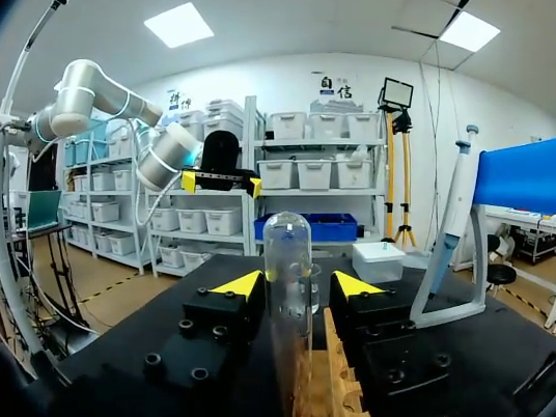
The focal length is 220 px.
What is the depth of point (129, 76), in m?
2.144
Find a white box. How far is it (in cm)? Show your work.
Location: (313, 170)
Edges: (299, 174), (330, 174)
Size in the image = 330 - 299 = 31 px
Physical size ≈ 24.5 cm
Depth = focal length × physical size / size in the image = 220 × 24.5 / 31 = 173.9 cm
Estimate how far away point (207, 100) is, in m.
2.391
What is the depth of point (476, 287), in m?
0.274
